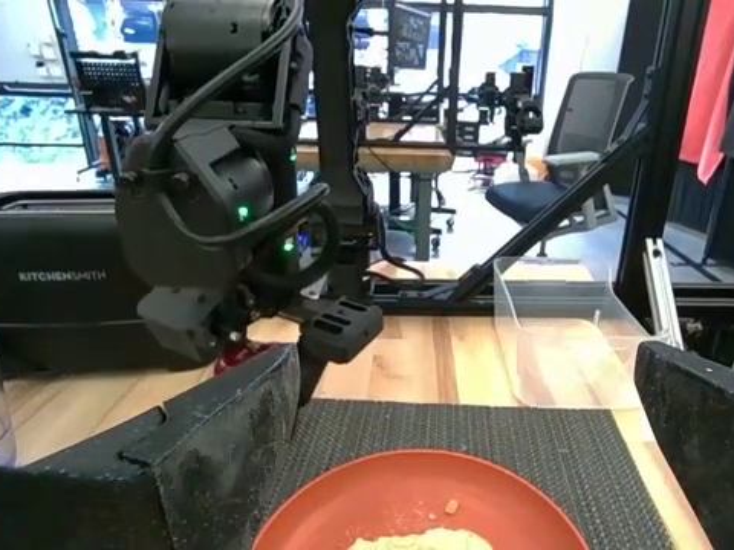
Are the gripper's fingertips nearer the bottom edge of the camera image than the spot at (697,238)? Yes.
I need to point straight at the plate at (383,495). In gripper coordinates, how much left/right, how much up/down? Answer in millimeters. It's 39 millimeters to the left and 200 millimeters down.
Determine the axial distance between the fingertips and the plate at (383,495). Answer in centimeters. Approximately 17.3 centimeters.
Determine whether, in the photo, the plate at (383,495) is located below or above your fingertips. In the photo, the plate at (383,495) is below the fingertips.
